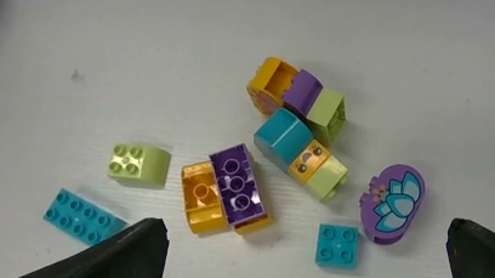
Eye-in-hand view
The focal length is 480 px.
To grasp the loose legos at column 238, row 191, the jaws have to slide left.
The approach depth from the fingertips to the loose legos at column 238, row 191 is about 15.1 cm.
